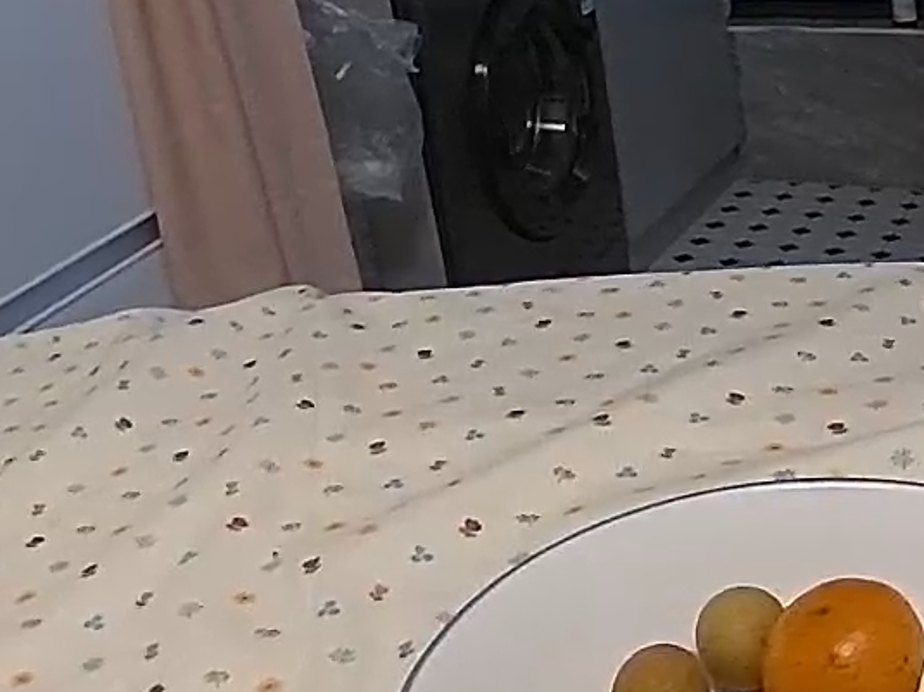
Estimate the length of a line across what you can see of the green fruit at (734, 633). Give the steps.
True size ≈ 2.8 cm
Opposite edges: (720, 690), (746, 587)
Size in pixels = sqrt((746 - 720)^2 + (690 - 587)^2) = 106 px
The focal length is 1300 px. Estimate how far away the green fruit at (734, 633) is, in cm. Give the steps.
Distance = focal length * true size / size in pixels = 1300 * 2.8 / 106 = 34.3 cm
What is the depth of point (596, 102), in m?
2.14
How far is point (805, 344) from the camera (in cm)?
50.0
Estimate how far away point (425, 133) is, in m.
1.75
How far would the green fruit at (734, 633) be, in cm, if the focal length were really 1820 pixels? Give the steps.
Distance = focal length * true size / size in pixels = 1820 * 2.8 / 106 = 48.1 cm
